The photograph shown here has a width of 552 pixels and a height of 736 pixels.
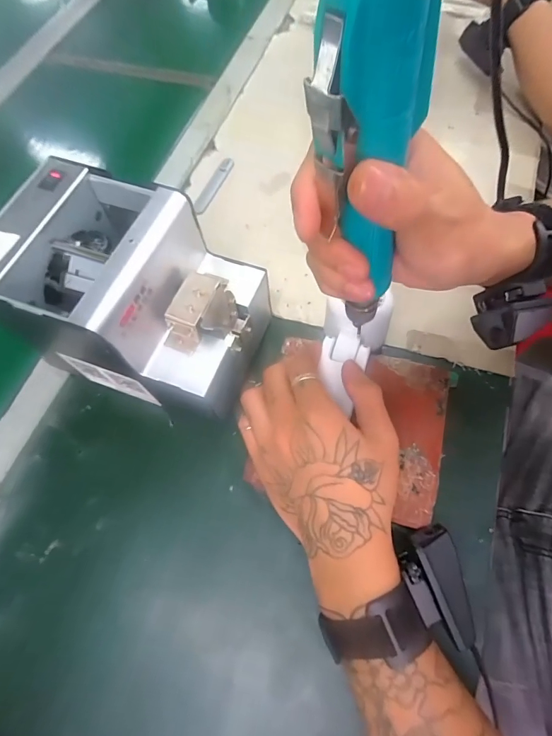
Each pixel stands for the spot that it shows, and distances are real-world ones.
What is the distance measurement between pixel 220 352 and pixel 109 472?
0.499 feet

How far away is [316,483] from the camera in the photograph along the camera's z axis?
0.252m

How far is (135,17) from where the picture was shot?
845 mm

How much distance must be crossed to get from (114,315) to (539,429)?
0.490m

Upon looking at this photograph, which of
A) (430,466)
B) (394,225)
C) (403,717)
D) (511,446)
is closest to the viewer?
(394,225)

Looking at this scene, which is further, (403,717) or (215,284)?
(215,284)

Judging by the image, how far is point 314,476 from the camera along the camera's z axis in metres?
0.252

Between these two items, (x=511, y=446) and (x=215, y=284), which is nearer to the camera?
(x=215, y=284)

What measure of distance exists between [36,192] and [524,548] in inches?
21.60

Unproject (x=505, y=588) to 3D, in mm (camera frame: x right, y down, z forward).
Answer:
(246, 235, 415)

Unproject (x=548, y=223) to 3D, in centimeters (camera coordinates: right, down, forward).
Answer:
(17.1, -9.0, 24.1)

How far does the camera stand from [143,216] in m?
0.281

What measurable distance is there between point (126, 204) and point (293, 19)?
1.733ft

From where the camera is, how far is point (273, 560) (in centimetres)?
32.0

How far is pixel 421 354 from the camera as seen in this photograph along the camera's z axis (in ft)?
1.233

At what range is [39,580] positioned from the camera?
32.6 centimetres

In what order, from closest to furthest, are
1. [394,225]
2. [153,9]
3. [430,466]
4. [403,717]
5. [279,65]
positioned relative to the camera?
[394,225] → [403,717] → [430,466] → [279,65] → [153,9]

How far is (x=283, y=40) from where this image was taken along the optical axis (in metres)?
0.596

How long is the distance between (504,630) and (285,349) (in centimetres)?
36.3

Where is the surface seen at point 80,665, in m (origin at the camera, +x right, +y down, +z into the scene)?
(-0.139, 0.215, 0.299)

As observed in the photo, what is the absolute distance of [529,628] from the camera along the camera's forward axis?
0.391 meters

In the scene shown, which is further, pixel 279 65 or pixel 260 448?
pixel 279 65

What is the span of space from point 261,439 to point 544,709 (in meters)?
0.395
